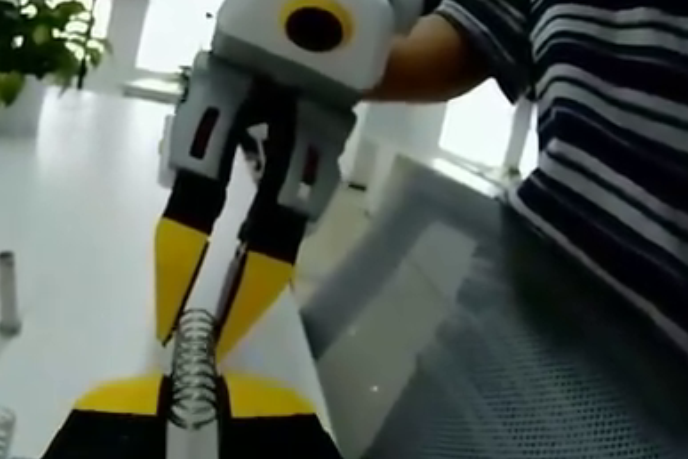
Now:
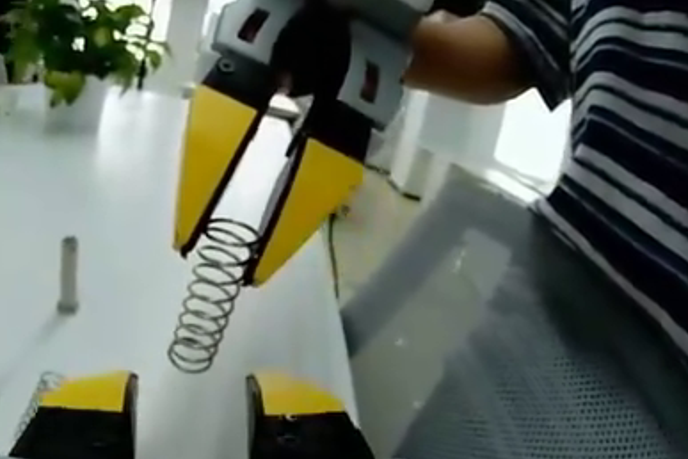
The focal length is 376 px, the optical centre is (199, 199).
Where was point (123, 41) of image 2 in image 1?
[62, 39]
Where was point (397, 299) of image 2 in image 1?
[359, 297]
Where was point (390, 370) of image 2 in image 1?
[357, 372]
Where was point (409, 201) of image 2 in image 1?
[355, 192]
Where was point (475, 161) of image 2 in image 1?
[421, 150]
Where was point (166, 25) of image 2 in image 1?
[106, 22]
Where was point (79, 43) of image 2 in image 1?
[17, 42]
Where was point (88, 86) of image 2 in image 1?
[26, 86]
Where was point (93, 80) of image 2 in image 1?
[32, 80]
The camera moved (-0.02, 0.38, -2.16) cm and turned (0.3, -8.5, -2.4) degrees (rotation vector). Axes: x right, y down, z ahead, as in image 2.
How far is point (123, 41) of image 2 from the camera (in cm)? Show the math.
Same point in image 1: (62, 39)
Lens distortion: too large to triangulate
Estimated depth ≈ 74.0 cm
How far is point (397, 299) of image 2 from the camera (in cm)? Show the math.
Same point in image 1: (359, 297)
Lens distortion: too large to triangulate
Estimated depth ≈ 28.9 cm
